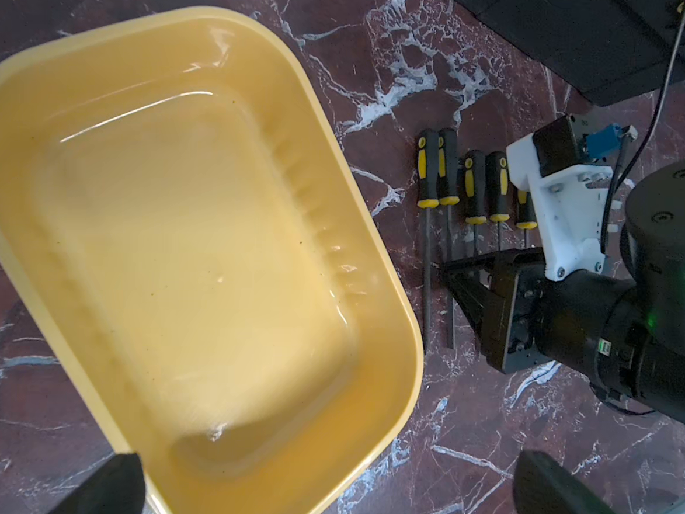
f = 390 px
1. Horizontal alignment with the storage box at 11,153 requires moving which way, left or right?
left
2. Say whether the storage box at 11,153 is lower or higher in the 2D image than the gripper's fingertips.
higher
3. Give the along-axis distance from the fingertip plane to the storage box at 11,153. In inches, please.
about 5.1 in
